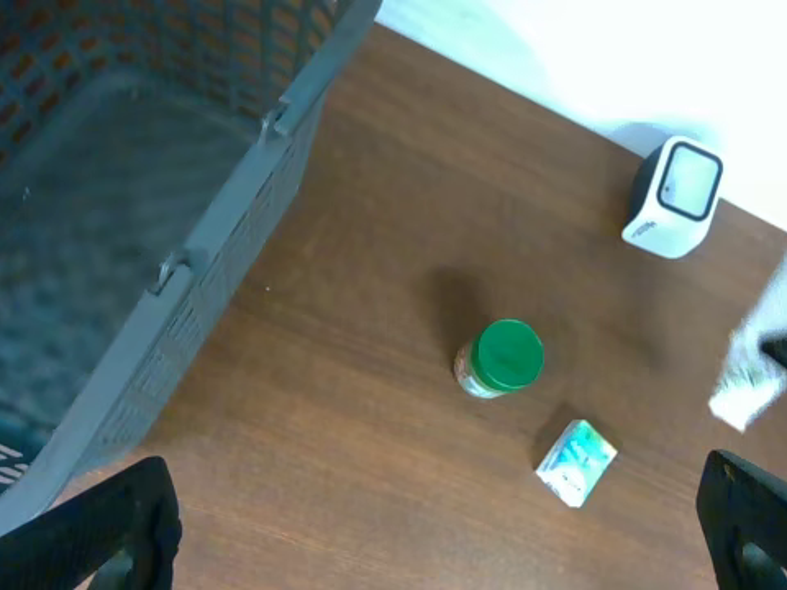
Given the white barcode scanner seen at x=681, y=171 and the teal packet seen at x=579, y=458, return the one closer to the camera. teal packet
